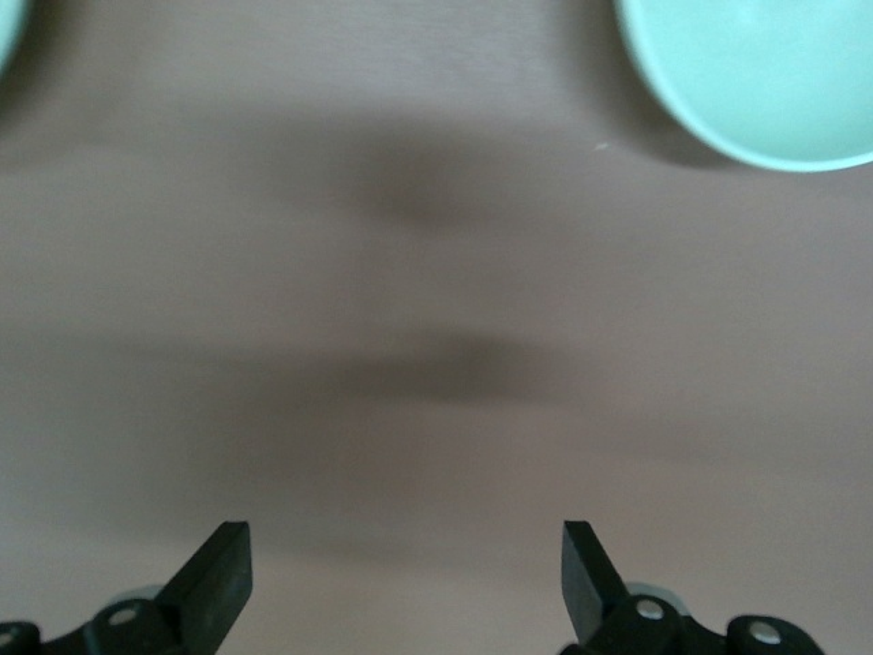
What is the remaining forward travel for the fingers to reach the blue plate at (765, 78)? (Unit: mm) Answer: Close to 44 millimeters.
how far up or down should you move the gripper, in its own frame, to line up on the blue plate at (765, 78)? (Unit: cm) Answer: It's 15.3 centimeters up in the gripper's frame.
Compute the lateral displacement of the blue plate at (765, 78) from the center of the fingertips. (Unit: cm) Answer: Estimate: 13.1 centimeters right.
